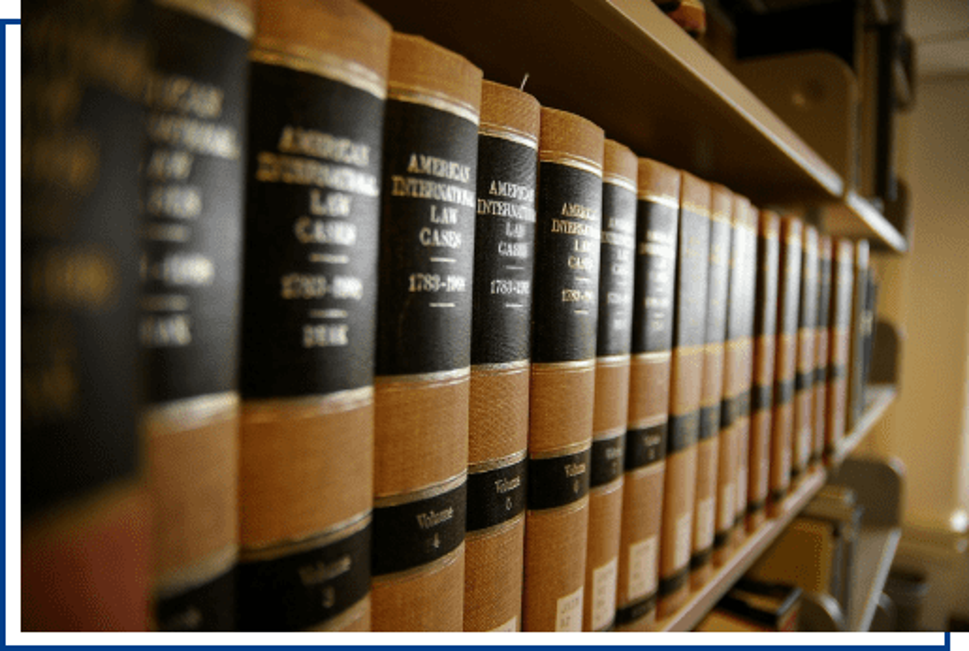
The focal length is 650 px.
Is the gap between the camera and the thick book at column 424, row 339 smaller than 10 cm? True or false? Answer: false
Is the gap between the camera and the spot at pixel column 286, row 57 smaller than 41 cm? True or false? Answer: true
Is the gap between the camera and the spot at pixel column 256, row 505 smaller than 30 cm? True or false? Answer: true
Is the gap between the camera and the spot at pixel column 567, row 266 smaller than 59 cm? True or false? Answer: true
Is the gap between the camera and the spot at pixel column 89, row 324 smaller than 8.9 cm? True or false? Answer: false
